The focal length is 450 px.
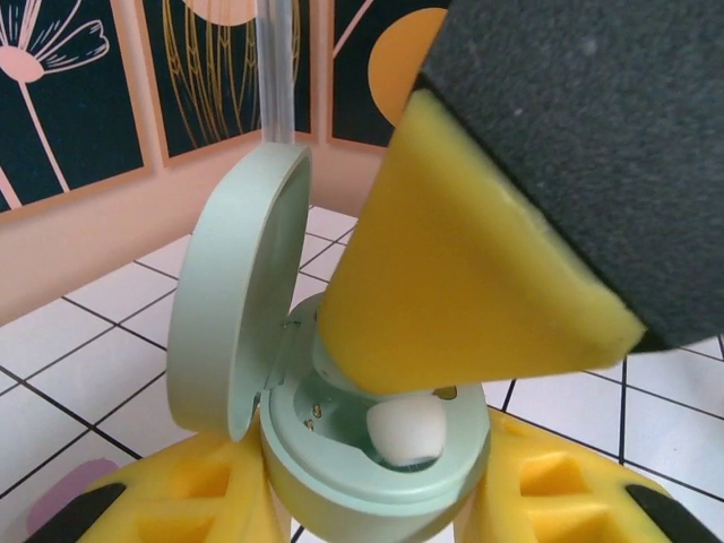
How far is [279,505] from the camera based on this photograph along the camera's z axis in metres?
0.07

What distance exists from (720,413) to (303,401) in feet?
1.67

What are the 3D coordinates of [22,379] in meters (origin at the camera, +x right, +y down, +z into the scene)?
(-0.316, 0.099, 0.414)

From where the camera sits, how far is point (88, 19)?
482 millimetres

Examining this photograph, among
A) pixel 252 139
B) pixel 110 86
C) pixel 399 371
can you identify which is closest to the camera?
pixel 399 371

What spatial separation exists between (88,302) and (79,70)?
25.9 cm

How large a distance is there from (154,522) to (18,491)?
37.1cm

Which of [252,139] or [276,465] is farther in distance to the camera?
[252,139]

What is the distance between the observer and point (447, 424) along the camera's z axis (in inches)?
2.82

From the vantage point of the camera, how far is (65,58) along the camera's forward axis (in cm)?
47.1

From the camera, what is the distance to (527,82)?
3.9 cm

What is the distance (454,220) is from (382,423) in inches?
1.53

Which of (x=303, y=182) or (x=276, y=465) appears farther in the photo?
(x=303, y=182)

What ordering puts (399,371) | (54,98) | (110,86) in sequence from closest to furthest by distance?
(399,371)
(54,98)
(110,86)

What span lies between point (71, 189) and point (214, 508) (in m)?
0.57

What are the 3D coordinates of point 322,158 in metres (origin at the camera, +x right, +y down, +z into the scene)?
(-0.066, -0.207, 0.806)

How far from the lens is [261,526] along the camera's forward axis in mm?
61

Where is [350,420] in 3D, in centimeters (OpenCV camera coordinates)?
(-0.2, 2.4, 7.3)

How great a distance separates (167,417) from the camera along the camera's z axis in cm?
38.6

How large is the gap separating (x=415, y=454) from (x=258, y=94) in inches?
31.06

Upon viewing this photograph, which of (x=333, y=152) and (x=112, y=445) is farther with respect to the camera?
(x=333, y=152)

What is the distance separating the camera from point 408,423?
6.8 cm

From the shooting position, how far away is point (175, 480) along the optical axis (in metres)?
0.06
